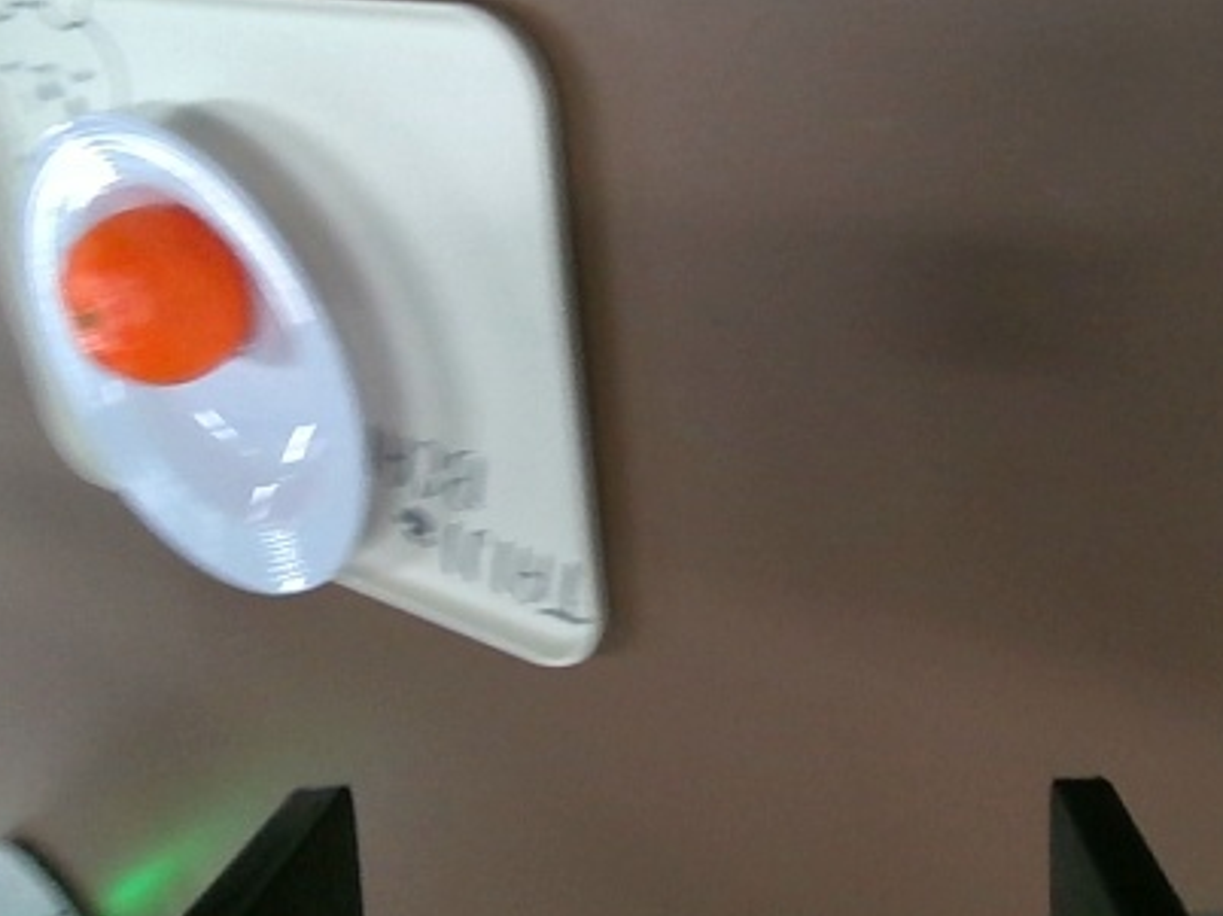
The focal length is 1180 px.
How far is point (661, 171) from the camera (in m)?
0.377
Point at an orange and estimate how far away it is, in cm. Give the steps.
Location: (153, 281)
Opposite edges: (129, 212), (185, 380)
Span in pixels = sqrt((185 - 129)^2 + (380 - 212)^2) = 177 px
True span: about 7.1 cm
Depth = focal length * true span / span in pixels = 1180 * 7.1 / 177 = 47.3 cm
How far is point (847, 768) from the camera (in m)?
0.435
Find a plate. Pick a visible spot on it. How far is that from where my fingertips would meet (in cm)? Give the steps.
Where the fingertips would meet: at (708, 798), depth: about 16.4 cm
Plate: at (241, 464), depth: about 56.1 cm
Forward = object depth - fingertip depth = 56.1 - 16.4 = 39.7 cm
Right of the fingertips: about -25.0 cm
Down from the fingertips: about -1.5 cm
Distance = sqrt(forward^2 + right^2 + down^2) = sqrt(39.7^2 + (-25.0)^2 + (-1.5)^2) = 46.9 cm
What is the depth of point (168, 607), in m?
0.676
